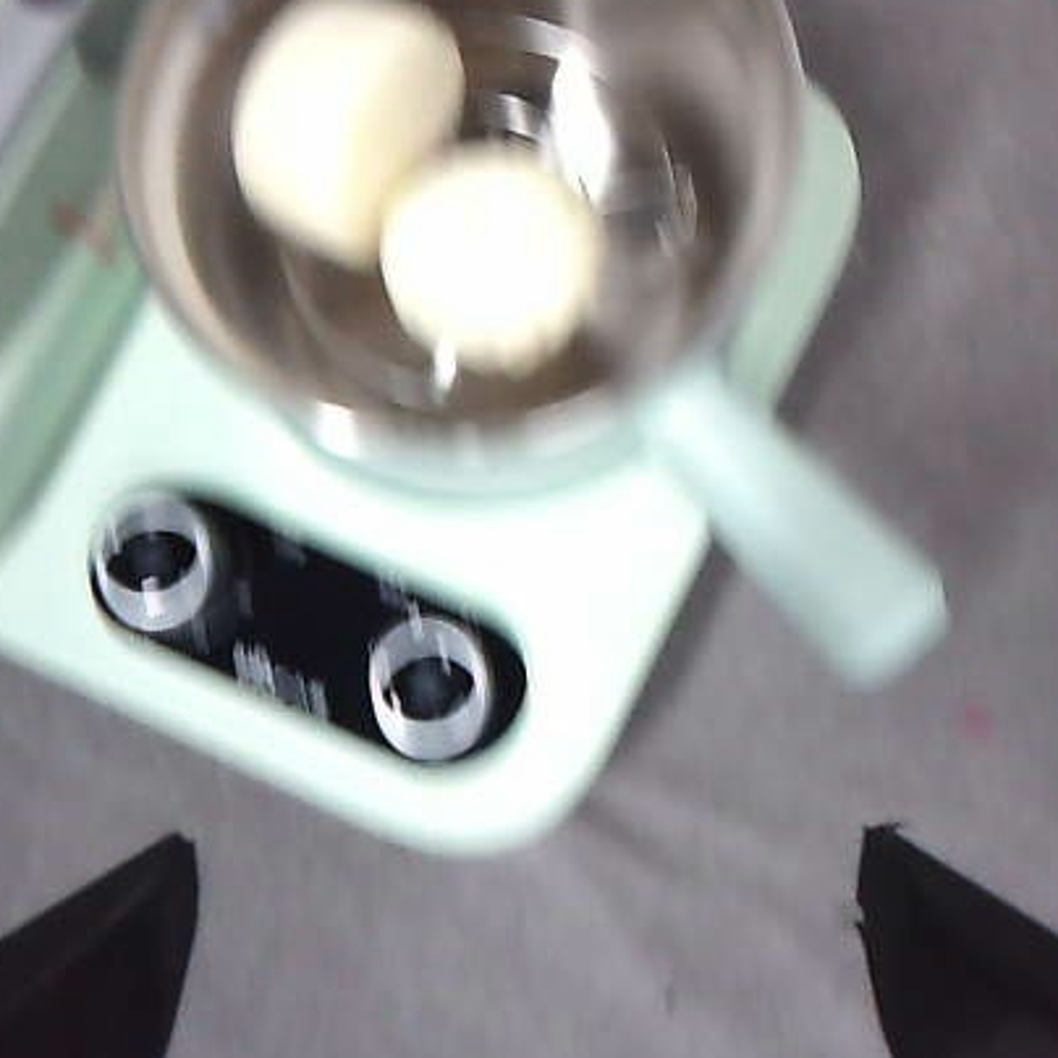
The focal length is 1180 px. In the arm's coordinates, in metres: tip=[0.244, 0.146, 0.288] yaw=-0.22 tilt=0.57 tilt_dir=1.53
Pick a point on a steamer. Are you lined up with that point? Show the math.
Steamer: at (716, 147)
Where the gripper would land: (616, 834)
Error right in the image ≈ 0.029 m
Error up in the image ≈ 0.165 m
Image right, in the arm's axes = (cos(yaw), sin(yaw)) = (cos(-0.22), sin(-0.22)) = (0.976, -0.218)
Image up, in the arm's axes = (-sin(yaw), cos(yaw)) = (0.218, 0.976)
Move = error right × image right + error up × image up = 0.029 × (0.976, -0.218) + 0.165 × (0.218, 0.976) = (0.064, 0.155) m
Target = tip + move = (0.244, 0.146) + (0.064, 0.155) = (0.308, 0.301) m
Distance to move = √(0.064² + 0.155²) = 0.168 m
Lined up (within 0.02 m)? 0.168 ≥ 0.02, so no
